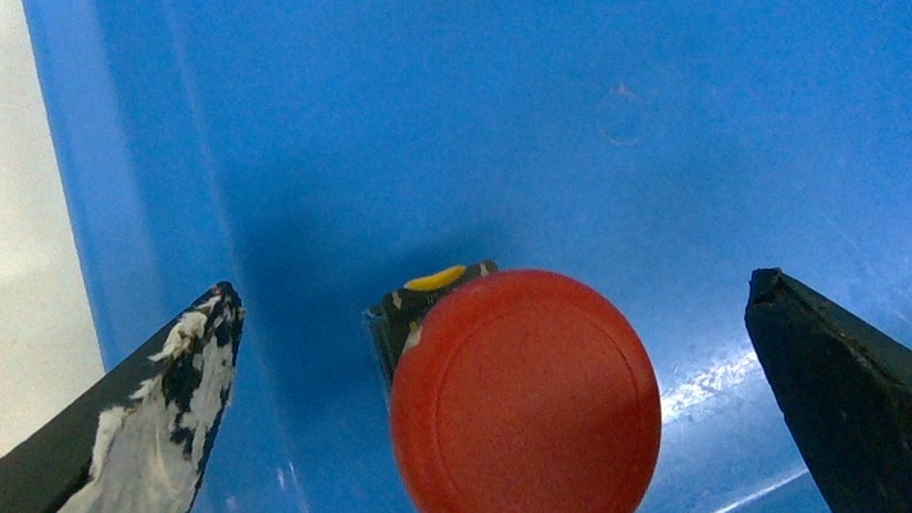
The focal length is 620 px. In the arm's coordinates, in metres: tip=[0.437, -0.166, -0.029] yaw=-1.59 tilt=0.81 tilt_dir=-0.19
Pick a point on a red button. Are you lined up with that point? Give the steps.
Red button: at (526, 394)
Going straight down, the gripper lands at: (501, 304)
Offset right in the image ≈ -0.001 m
Offset up in the image ≈ -0.012 m
Image right, in the arm's axes = (cos(yaw), sin(yaw)) = (cos(-1.59), sin(-1.59)) = (-0.019, -1.000)
Image up, in the arm's axes = (-sin(yaw), cos(yaw)) = (1.000, -0.019)
Move = offset right × image right + offset up × image up = -0.001 × (-0.019, -1.000) + (-0.012) × (1.000, -0.019) = (-0.012, 0.001) m
Target = tip + move = (0.437, -0.166) + (-0.012, 0.001) = (0.425, -0.165) m
Length of the move = √((-0.012)² + 0.001²) = 0.012 m
Lined up (within 0.02 m)? 0.012 < 0.02, so yes
